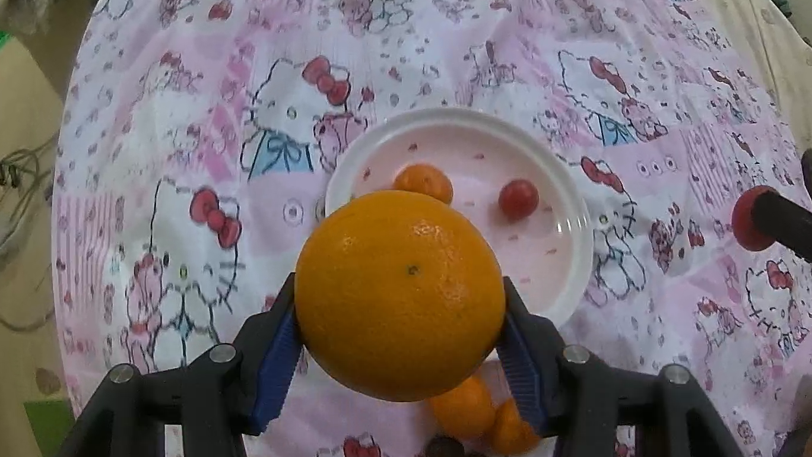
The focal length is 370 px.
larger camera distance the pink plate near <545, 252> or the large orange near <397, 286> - The pink plate.
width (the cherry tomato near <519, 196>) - 32 mm.
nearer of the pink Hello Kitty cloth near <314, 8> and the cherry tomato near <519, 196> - The cherry tomato.
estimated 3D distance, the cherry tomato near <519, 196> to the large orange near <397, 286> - 206 mm.
